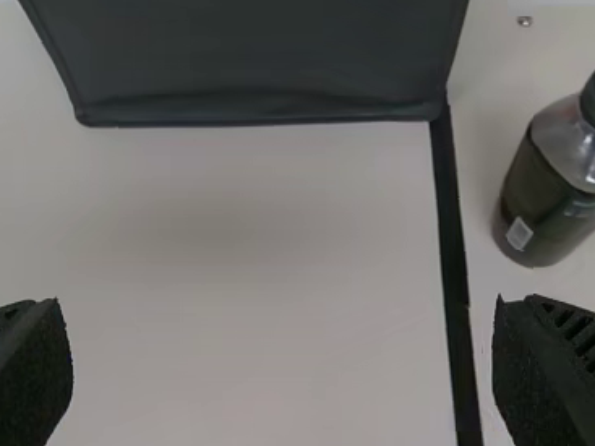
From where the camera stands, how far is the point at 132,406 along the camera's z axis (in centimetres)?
42.0

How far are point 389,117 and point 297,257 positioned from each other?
144 millimetres

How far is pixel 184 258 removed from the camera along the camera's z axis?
1.549 ft

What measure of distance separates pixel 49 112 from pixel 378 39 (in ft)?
0.907

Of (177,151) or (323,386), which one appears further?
(177,151)

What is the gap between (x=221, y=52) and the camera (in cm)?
45.8

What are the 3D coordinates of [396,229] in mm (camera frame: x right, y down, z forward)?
(75, 5, 481)

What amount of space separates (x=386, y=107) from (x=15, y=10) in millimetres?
346

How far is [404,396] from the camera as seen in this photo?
0.419 meters

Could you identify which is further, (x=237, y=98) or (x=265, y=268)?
(x=237, y=98)

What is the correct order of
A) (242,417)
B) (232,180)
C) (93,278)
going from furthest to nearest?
(232,180) → (93,278) → (242,417)

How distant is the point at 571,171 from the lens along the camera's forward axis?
364 mm

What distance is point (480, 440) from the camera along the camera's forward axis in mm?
403

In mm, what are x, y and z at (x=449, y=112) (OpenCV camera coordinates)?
(127, -91, 532)

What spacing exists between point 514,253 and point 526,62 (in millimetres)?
195

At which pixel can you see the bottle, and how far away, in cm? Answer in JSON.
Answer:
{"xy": [577, 166], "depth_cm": 36.1}

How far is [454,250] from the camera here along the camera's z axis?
18.55 inches

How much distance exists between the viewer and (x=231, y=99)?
19.93 inches
